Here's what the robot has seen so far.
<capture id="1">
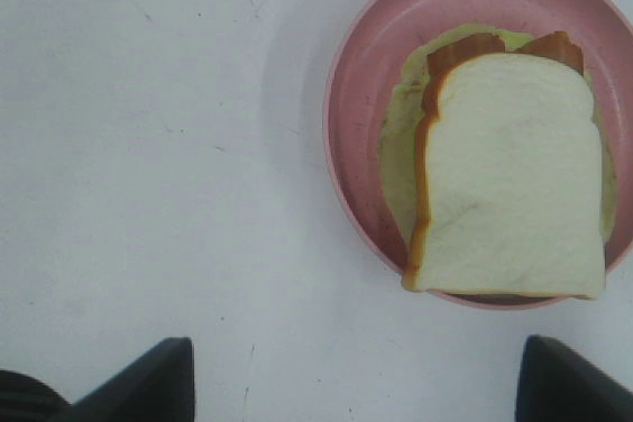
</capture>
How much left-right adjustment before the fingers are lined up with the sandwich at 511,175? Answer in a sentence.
Relative to the jaws, the side-to-side position of the sandwich at 511,175 is 0.086 m right.
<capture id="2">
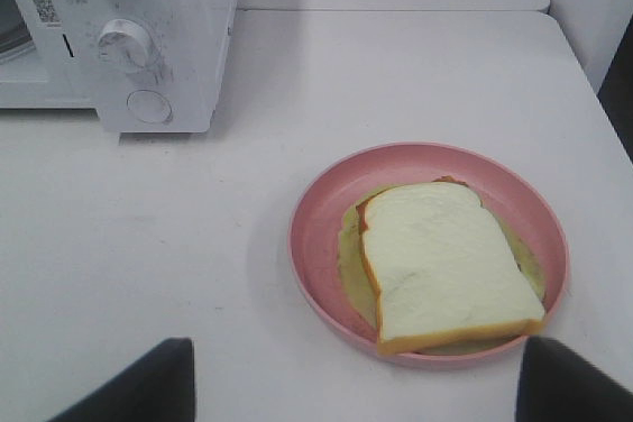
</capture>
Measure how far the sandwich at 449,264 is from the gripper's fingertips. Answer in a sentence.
The sandwich at 449,264 sits 0.266 m from the gripper's fingertips.
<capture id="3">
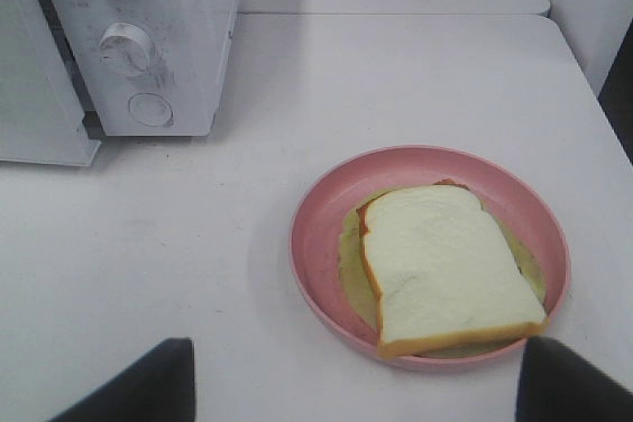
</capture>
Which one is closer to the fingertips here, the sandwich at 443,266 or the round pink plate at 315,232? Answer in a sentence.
For the sandwich at 443,266 versus the round pink plate at 315,232, the item nearer the tool tip is the sandwich.
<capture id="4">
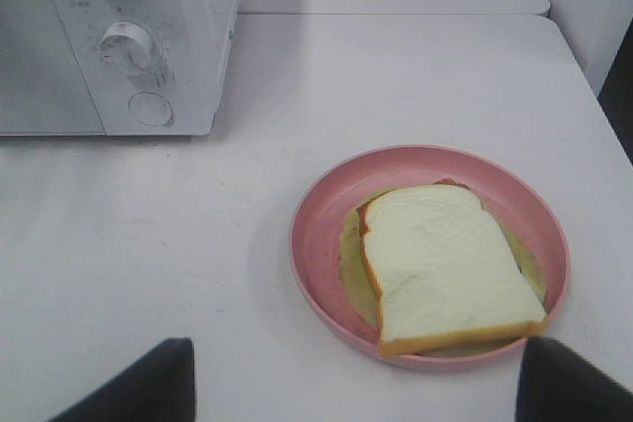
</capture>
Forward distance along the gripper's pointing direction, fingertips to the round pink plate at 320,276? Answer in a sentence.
In the pointing direction, the distance still to close between the jaws and the round pink plate at 320,276 is 0.286 m.
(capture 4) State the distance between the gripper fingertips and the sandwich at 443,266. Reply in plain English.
Straight-line range from the fingertips to the sandwich at 443,266: 0.266 m.
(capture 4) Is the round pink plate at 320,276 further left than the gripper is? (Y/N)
Y
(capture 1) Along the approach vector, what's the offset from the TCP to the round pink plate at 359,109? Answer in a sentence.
Only counting the approach direction, the round pink plate at 359,109 is forward of the fingertip plane by 0.239 m.
